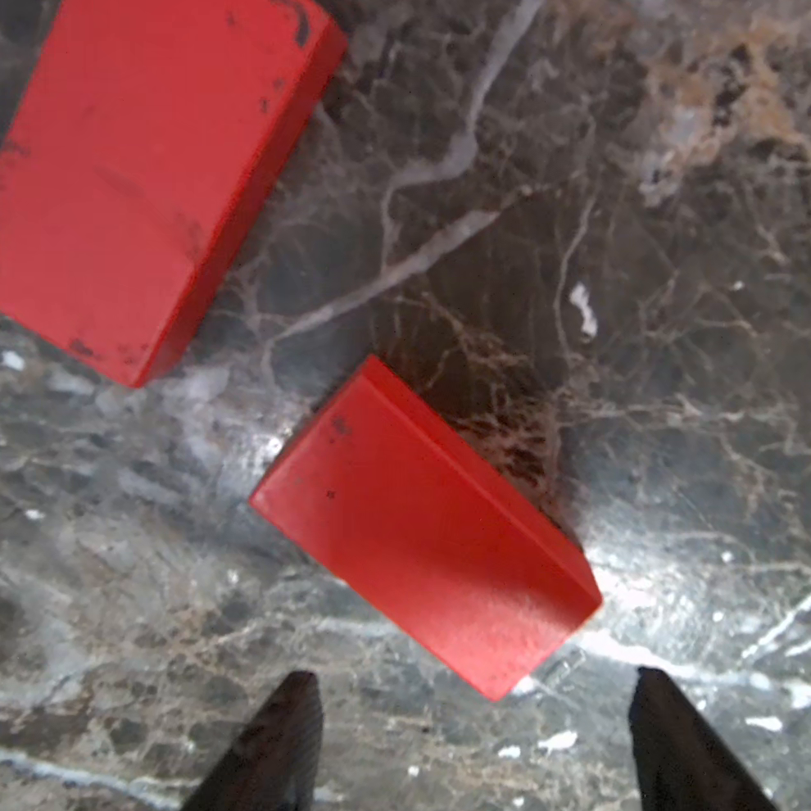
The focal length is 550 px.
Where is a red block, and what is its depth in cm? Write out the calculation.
Location: (380, 491)
Opposite edges: (308, 426), (551, 652)
Size in pixels = √((551 - 308)² + (652 - 426)²) = 332 px
True size ≈ 6.0 cm
Depth = focal length · true size / size in pixels = 550 · 6.0 / 332 = 9.9 cm
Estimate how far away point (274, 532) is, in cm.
11.2
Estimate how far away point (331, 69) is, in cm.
8.6
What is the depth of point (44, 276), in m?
0.081
